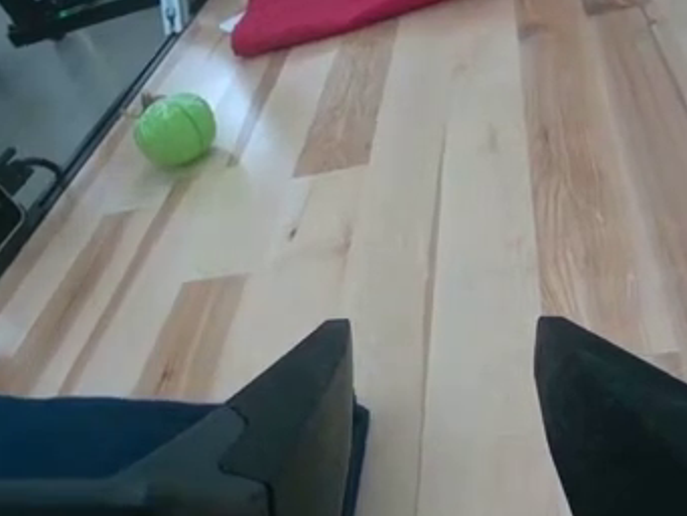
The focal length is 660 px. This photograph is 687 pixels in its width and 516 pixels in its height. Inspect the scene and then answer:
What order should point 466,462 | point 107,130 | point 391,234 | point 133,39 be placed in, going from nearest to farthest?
point 466,462
point 391,234
point 107,130
point 133,39

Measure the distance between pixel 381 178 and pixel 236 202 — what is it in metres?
0.087

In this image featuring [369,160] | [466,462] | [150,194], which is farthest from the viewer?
[150,194]

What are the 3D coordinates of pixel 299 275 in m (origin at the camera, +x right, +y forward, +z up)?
(-0.020, 0.311, -0.008)

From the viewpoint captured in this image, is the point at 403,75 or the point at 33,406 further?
the point at 403,75

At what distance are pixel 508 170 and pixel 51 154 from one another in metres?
0.365

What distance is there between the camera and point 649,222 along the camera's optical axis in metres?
0.258

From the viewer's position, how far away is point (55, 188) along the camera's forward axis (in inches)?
18.47

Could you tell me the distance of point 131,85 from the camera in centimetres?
57.9

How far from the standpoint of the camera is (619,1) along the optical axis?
0.397m

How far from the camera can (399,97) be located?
15.82 inches

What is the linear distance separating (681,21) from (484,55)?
0.379ft

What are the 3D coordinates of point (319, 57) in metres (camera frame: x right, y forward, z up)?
(-0.018, 0.489, 0.151)

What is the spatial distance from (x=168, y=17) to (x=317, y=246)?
43.5cm

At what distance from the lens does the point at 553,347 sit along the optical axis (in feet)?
0.308

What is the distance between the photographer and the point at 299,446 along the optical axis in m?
0.067

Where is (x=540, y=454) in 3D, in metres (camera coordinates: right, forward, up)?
(0.062, 0.205, -0.062)

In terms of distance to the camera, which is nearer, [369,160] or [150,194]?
[369,160]

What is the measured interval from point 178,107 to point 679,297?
0.307 metres

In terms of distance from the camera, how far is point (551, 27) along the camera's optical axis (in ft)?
1.324

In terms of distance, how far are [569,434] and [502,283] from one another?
178 millimetres

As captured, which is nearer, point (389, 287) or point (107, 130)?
point (389, 287)

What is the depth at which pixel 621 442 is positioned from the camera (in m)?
0.074
